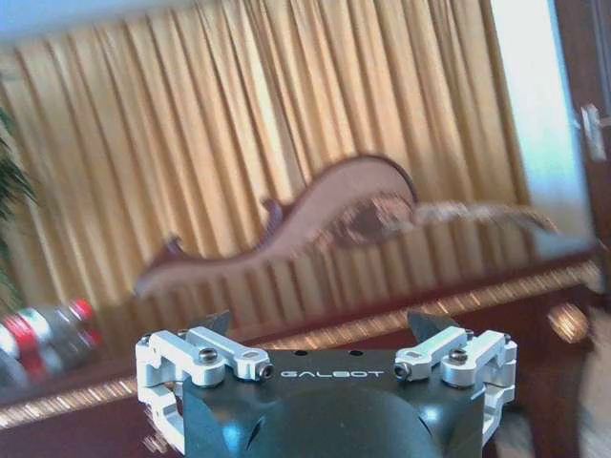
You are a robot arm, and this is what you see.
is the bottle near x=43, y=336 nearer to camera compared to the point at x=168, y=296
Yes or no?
Yes

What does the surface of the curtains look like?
The curtains hang in many long vertical folds.

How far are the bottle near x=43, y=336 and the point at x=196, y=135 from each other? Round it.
7 feet

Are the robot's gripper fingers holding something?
No, the gripper fingers are empty.

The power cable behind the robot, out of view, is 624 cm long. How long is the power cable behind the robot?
624 cm

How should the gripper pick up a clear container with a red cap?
Grip it gently around its middle so that it doesn't get crushed or slip.

